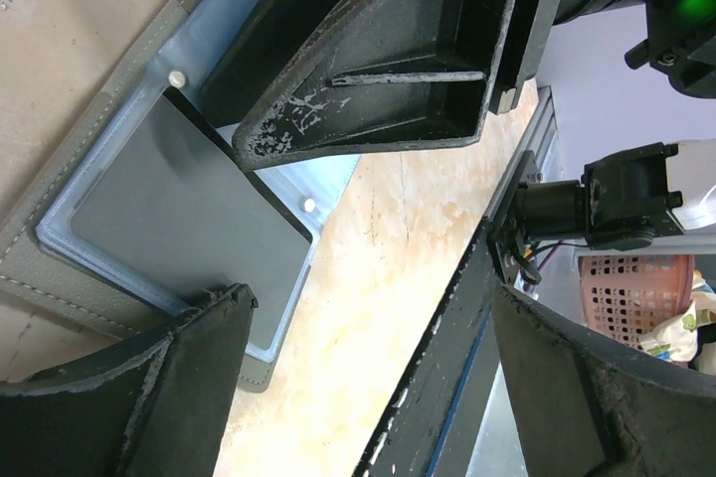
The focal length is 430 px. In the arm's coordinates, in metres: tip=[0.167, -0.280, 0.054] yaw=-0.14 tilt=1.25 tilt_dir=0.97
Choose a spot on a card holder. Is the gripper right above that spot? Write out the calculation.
Card holder: pixel (6, 259)
Going straight down, the gripper lands at: (278, 295)
Error right in the image: about -0.090 m
Error up in the image: about 0.008 m
Image right, in the arm's axes = (cos(yaw), sin(yaw)) = (cos(-0.14), sin(-0.14)) = (0.990, -0.140)
Image up, in the arm's axes = (-sin(yaw), cos(yaw)) = (0.140, 0.990)
Move = error right * image right + error up * image up = -0.090 * (0.990, -0.140) + 0.008 * (0.140, 0.990) = (-0.088, 0.021) m
Goal = tip + move = (0.167, -0.280) + (-0.088, 0.021) = (0.079, -0.259) m
Distance to move = sqrt((-0.088)^2 + 0.021^2) = 0.090 m
Lined up (within 0.02 m)? 0.090 >= 0.02, so no
